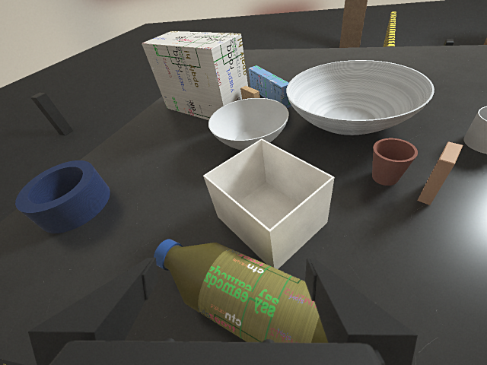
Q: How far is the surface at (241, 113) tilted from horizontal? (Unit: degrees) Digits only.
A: 53
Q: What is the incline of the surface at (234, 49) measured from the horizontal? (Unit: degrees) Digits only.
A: 90
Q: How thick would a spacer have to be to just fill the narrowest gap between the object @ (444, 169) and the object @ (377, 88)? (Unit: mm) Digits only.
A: 68
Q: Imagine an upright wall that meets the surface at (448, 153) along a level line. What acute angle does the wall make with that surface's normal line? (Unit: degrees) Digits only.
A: 1
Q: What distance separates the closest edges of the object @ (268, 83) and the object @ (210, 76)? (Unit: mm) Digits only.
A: 44
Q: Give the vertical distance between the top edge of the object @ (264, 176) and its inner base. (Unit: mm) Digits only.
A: 76
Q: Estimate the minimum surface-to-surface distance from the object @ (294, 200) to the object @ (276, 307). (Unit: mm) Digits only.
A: 12
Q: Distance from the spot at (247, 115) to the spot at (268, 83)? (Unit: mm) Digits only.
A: 109
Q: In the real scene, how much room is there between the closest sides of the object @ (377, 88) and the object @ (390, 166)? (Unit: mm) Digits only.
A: 23
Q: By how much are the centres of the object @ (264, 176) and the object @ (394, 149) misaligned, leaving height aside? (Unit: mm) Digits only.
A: 174
